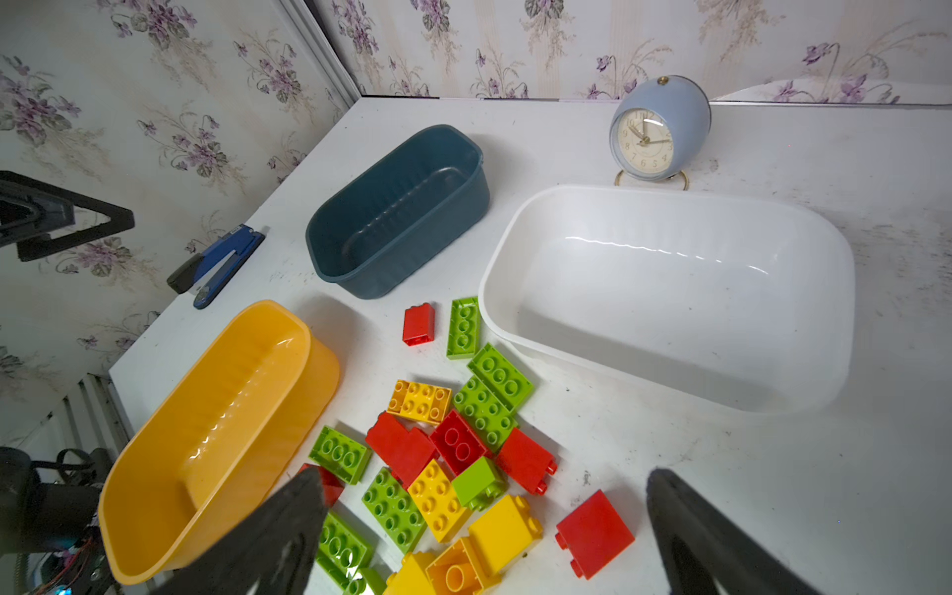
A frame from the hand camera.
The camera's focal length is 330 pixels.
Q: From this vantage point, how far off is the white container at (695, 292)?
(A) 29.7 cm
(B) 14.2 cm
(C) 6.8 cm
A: A
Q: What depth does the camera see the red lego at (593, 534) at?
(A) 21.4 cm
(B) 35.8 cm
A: A
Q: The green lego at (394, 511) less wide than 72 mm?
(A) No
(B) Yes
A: B
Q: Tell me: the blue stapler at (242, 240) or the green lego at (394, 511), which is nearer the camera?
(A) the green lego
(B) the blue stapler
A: A
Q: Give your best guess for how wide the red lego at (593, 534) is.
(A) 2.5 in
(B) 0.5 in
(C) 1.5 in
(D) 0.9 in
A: C
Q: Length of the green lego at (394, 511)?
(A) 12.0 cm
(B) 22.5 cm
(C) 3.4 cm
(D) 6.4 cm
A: D
